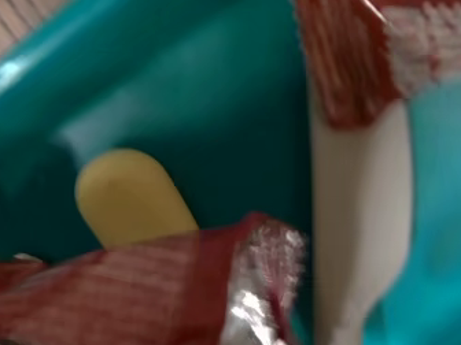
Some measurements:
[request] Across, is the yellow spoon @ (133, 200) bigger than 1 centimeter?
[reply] Yes.
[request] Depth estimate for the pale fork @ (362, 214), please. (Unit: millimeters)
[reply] About 98 millimeters.
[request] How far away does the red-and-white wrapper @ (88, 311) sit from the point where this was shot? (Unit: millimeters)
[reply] About 95 millimeters.
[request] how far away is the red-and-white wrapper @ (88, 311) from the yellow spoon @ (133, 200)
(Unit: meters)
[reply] About 0.03 meters.
